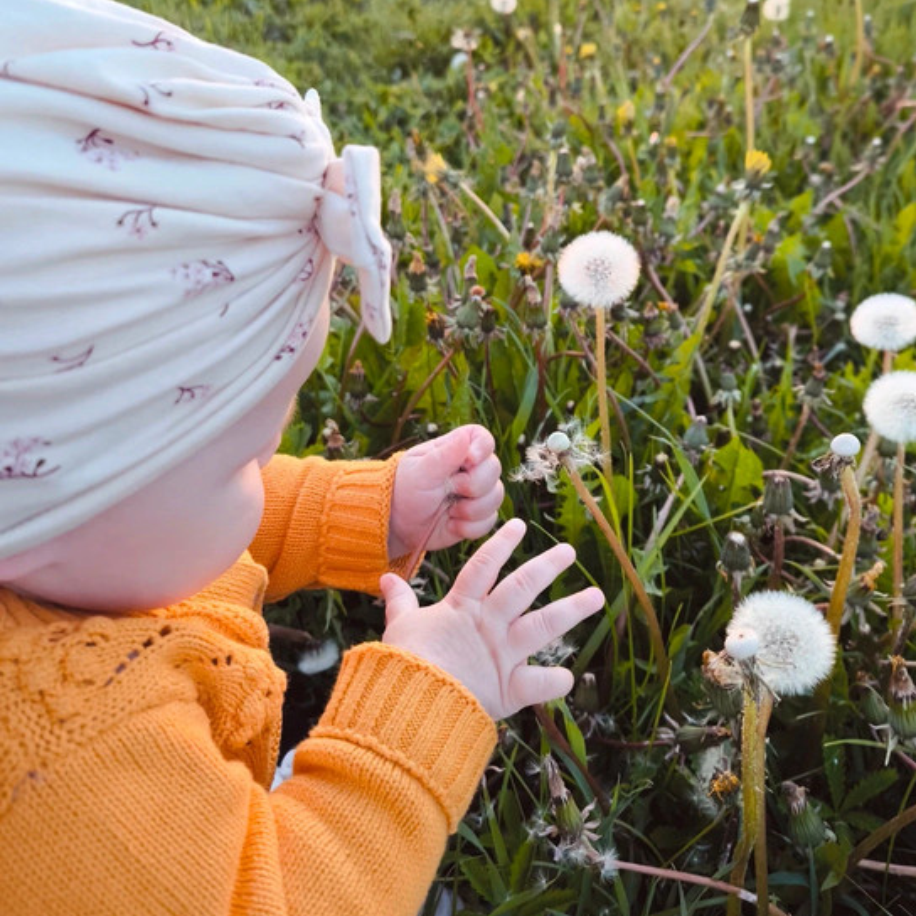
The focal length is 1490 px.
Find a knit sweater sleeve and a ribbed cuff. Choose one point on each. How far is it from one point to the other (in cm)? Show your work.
Knit sweater sleeve: at (325, 524), depth ≈ 71.7 cm
Ribbed cuff: at (413, 721), depth ≈ 56.6 cm
Difference across the image ≈ 7.6 cm
Depth difference = 71.7 - 56.6 = 15.1 cm
Total distance = sqrt(difference across the image^2 + depth difference^2) = sqrt(7.6^2 + 15.1^2) = 16.9 cm
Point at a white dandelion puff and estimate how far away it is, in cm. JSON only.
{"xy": [783, 640], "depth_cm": 54.9}
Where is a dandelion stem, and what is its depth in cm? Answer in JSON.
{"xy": [750, 817], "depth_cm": 55.9}
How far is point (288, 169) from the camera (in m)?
0.526
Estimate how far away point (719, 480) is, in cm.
78.3
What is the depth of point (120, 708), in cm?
51.5
